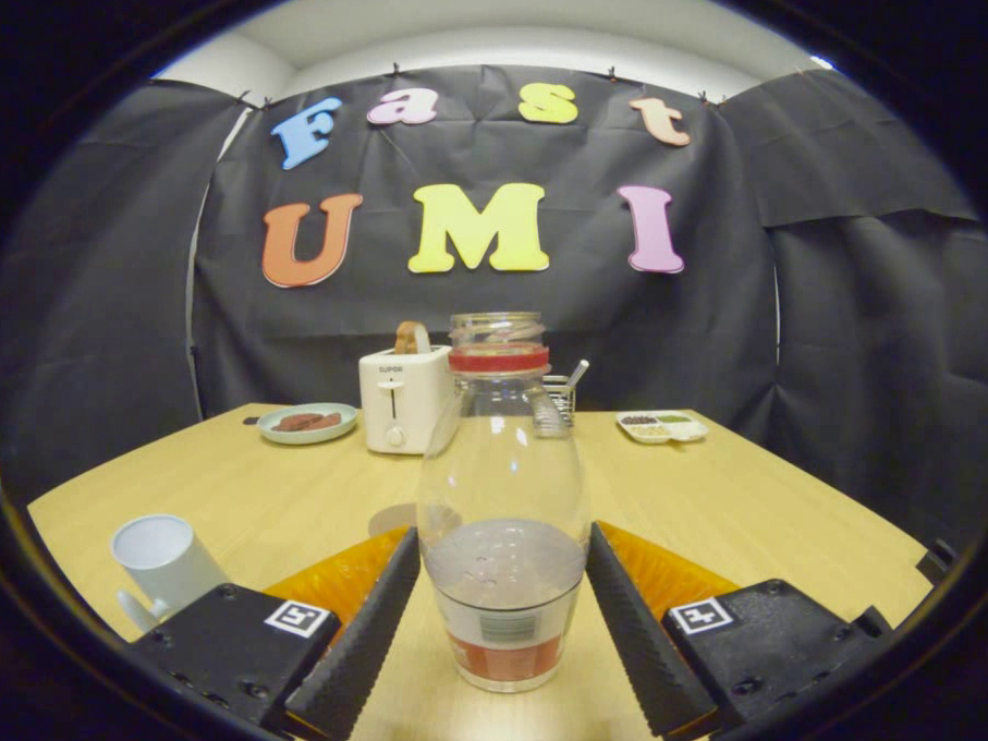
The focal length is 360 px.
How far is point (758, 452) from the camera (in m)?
0.46
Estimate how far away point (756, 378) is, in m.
0.85
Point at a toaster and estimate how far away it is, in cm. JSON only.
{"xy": [404, 379], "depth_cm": 48.7}
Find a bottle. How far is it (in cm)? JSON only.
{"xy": [501, 515], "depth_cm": 10.8}
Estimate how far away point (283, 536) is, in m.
0.26
